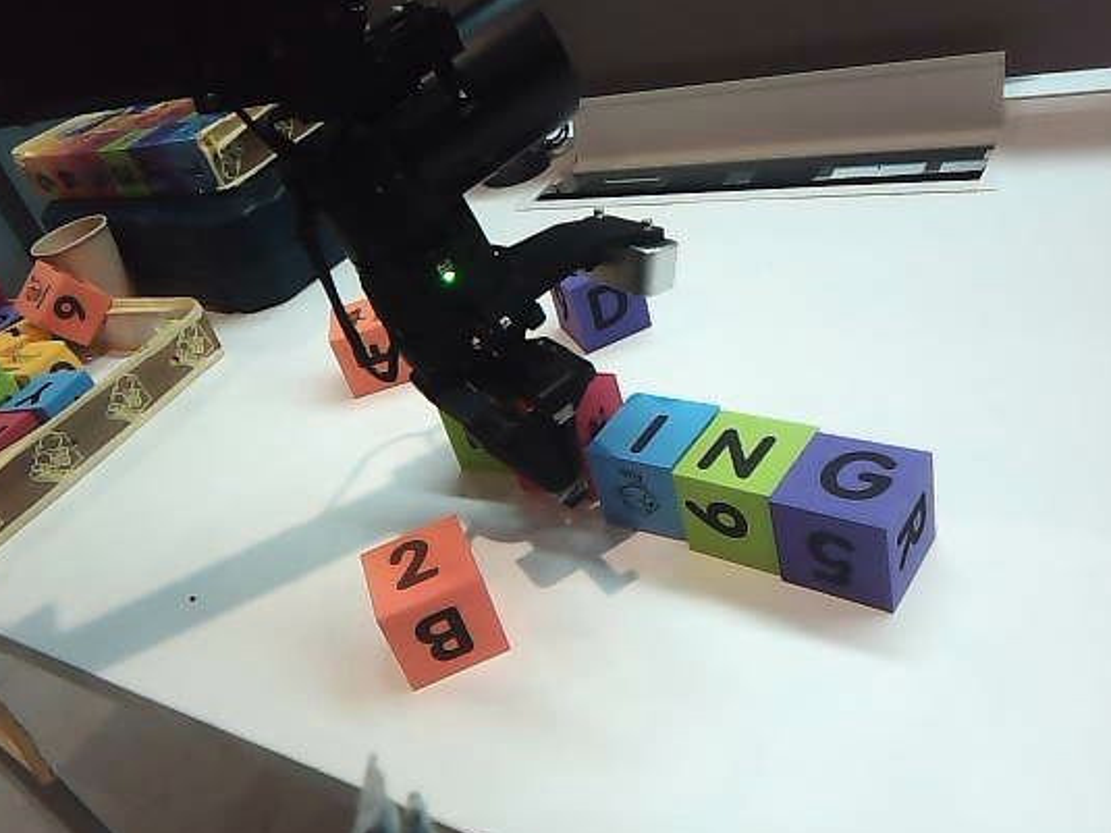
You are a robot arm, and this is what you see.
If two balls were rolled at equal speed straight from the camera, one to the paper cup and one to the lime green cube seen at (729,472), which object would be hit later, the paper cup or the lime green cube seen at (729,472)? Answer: The paper cup.
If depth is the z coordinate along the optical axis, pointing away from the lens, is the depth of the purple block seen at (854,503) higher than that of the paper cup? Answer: No.
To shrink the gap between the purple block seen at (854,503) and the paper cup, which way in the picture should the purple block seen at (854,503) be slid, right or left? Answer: Left.
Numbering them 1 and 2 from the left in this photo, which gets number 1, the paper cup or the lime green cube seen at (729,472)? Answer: The paper cup.
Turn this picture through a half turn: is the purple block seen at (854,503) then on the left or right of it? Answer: Left.
